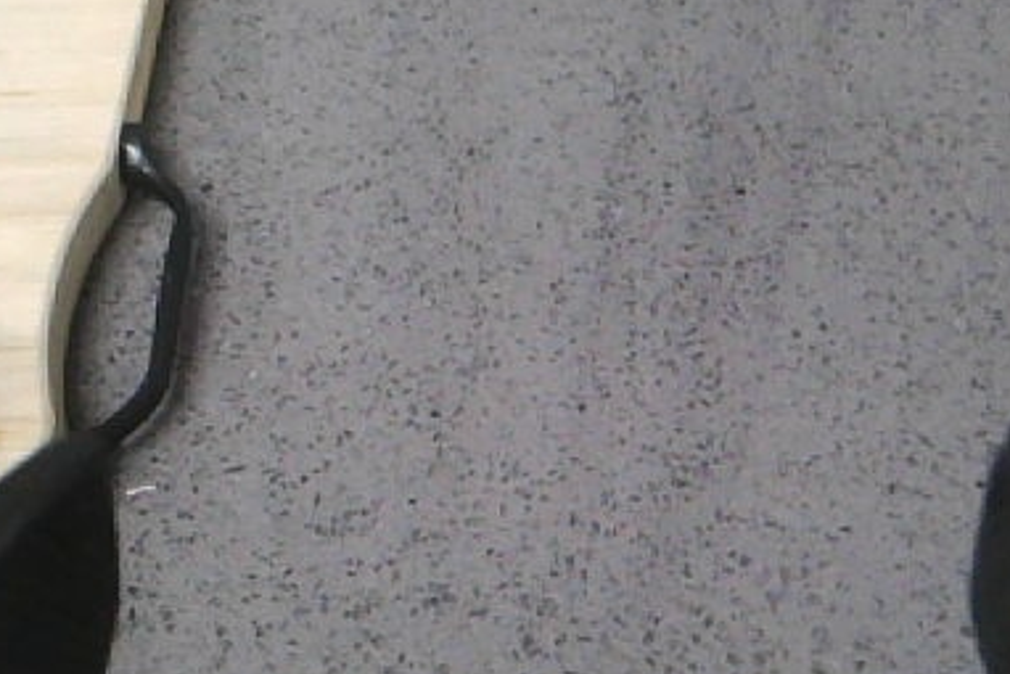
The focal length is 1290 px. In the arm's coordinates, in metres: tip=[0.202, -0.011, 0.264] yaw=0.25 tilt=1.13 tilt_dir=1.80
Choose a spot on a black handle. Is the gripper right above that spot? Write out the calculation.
Black handle: pixel (138, 170)
Going straight down, the gripper lands: below the image
Gap right in the image ≈ -0.103 m
Gap up in the image ≈ 0.180 m
Image right, in the arm's axes = (cos(yaw), sin(yaw)) = (cos(0.25), sin(0.25)) = (0.969, 0.247)
Image up, in the arm's axes = (-sin(yaw), cos(yaw)) = (-0.247, 0.969)
Move = gap right * image right + gap up * image up = -0.103 * (0.969, 0.247) + 0.180 * (-0.247, 0.969) = (-0.144, 0.149) m
New position = tip + move = (0.202, -0.011) + (-0.144, 0.149) = (0.058, 0.138) m
Length of the move = sqrt((-0.144)^2 + 0.149^2) = 0.207 m
Lined up (within 0.02 m)? 0.207 >= 0.02, so no
